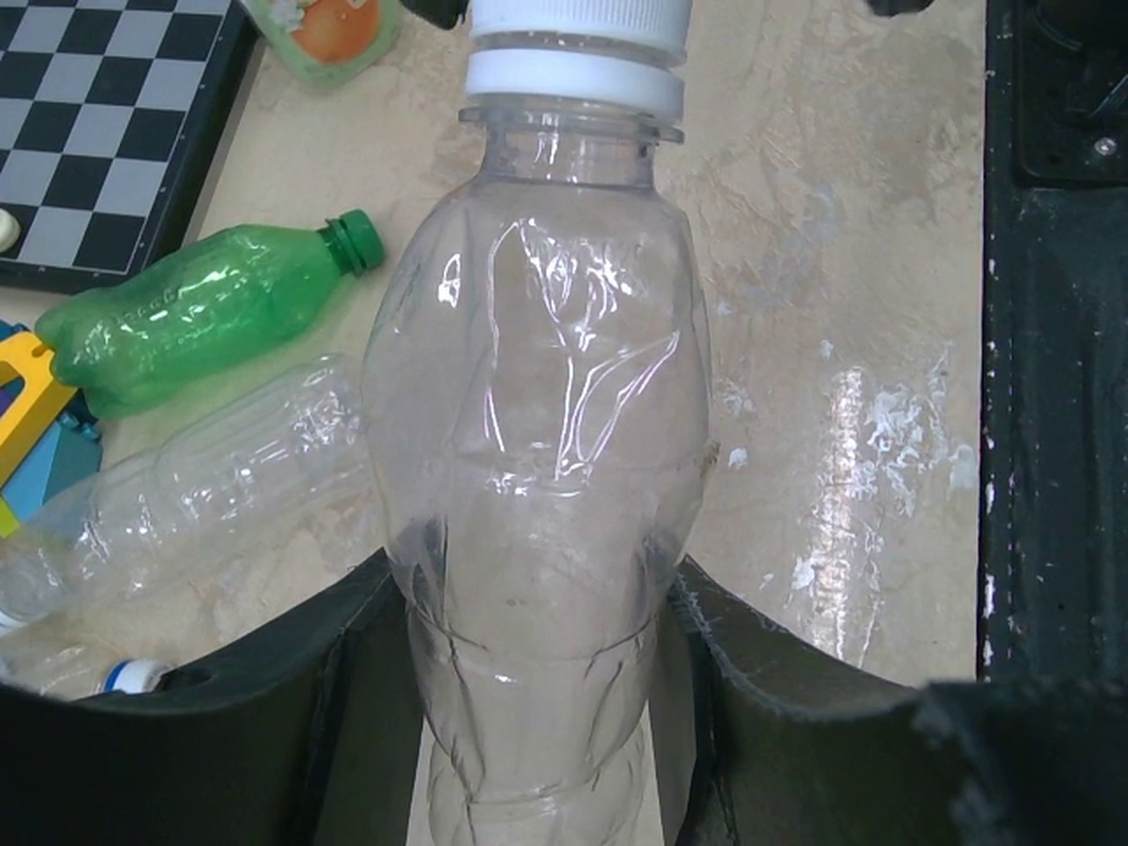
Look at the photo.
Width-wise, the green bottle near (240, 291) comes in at 2.3 in.
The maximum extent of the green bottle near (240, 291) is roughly 6.3 in.
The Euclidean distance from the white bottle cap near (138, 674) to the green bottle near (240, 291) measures 7.0 in.
